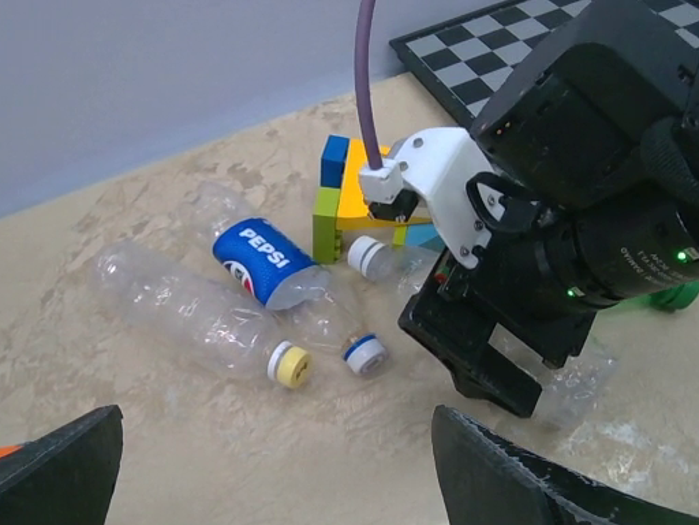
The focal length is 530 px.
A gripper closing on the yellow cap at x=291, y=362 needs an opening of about 0.031 meters.
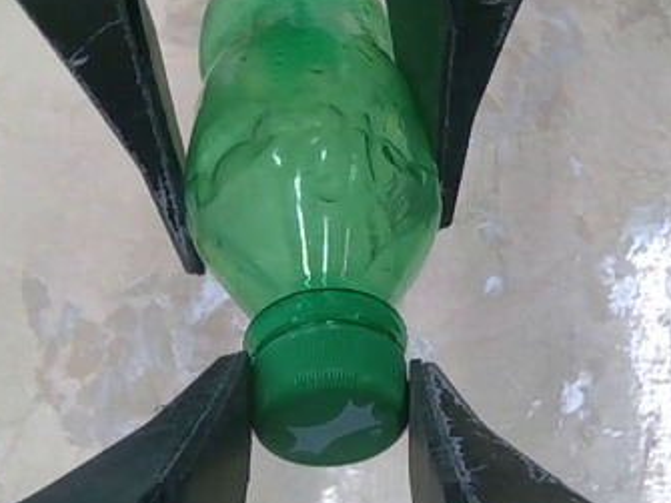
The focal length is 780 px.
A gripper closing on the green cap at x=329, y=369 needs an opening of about 0.027 meters.
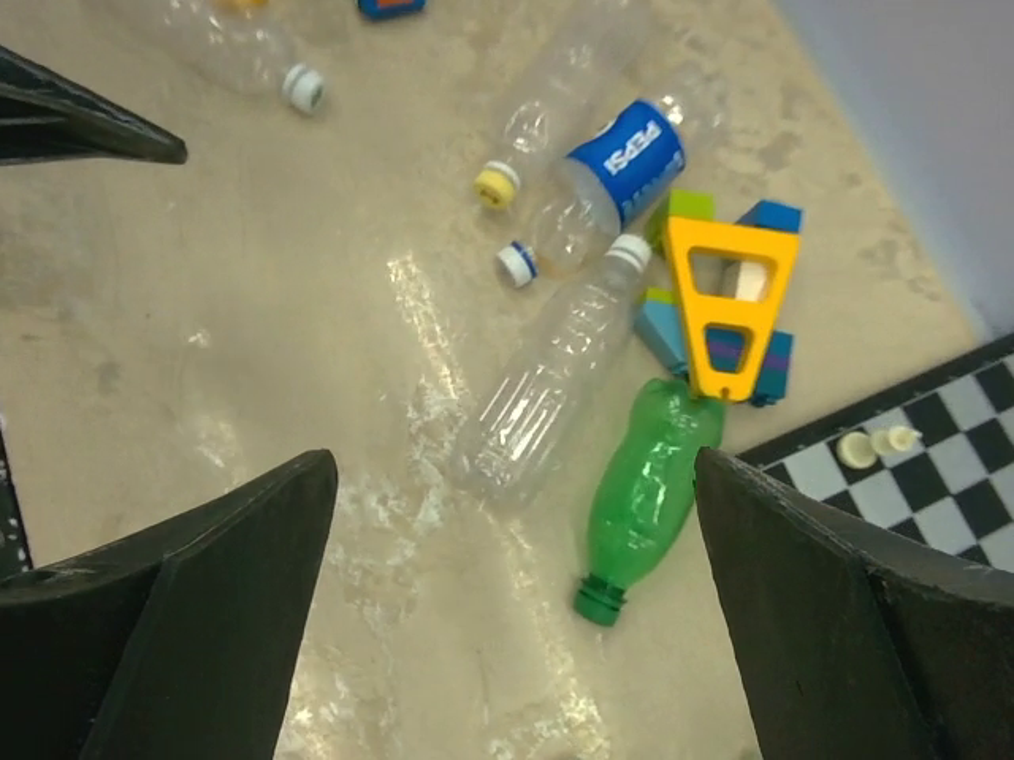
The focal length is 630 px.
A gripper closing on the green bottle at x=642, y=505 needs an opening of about 0.059 meters.
